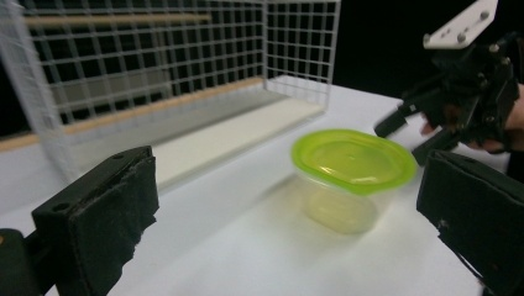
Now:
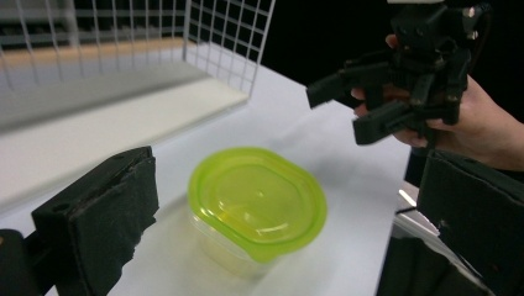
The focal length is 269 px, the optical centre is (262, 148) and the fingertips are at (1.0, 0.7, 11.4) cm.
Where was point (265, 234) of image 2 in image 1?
[360, 181]
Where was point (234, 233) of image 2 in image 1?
[334, 179]
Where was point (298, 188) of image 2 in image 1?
[384, 152]
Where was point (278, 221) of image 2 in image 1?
[370, 173]
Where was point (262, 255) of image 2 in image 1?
[361, 191]
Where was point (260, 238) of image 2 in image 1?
[356, 182]
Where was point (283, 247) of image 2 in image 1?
[378, 186]
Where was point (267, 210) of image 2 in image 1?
[359, 167]
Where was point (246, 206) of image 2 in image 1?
[340, 165]
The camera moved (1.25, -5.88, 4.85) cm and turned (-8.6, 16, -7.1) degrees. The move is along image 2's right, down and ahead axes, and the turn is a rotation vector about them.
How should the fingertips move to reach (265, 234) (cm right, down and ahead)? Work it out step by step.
Match in image 1: (360, 181)
Lens distortion: small
Without the rotation = (360, 181) rotated by (8.6, -16, 7.1) degrees = (278, 146)
Parallax in y = 146 − 234 = -88 px
Pixels from centre = 146 − 148 = -2 px
Depth = (focal length × move down − pixels from centre × move ahead) / parallax = (269 × (-5.88) − (-2) × 4.85) / (-88) = (-1581.72 − (-9.7)) / (-88) = -1572.02 / (-88) = 17.9 cm
Right of the camera = (x − centre x) × depth / focal length = (265 − 262) × 17.9 / 269 = 0.2 cm
Down from the camera = (y − centre y) × depth / focal length = (234 − 148) × 17.9 / 269 = 5.7 cm
Offset = (right, down, depth) − fingertips = (0.2, 5.7, 17.9) − (1.0, 0.7, 11.4) = (-0.8, 5.0, 6.5) cm
Is that point where the fingertips would close? no
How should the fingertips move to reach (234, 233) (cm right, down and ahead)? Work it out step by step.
Match in image 1: (334, 179)
Lens distortion: small
Without the rotation = (334, 179) rotated by (8.6, -16, 7.1) degrees = (255, 142)
Parallax in y = 142 − 233 = -91 px
Pixels from centre = 142 − 148 = -6 px
Depth = (focal length × move down − pixels from centre × move ahead) / parallax = (269 × (-5.88) − (-6) × 4.85) / (-91) = (-1581.72 − (-29.1)) / (-91) = -1552.62 / (-91) = 17.1 cm
Right of the camera = (x − centre x) × depth / focal length = (234 − 262) × 17.1 / 269 = -1.8 cm
Down from the camera = (y − centre y) × depth / focal length = (233 − 148) × 17.1 / 269 = 5.4 cm
Offset = (right, down, depth) − fingertips = (-1.8, 5.4, 17.1) − (1.0, 0.7, 11.4) = (-2.8, 4.7, 5.7) cm
Is that point where the fingertips would close? no
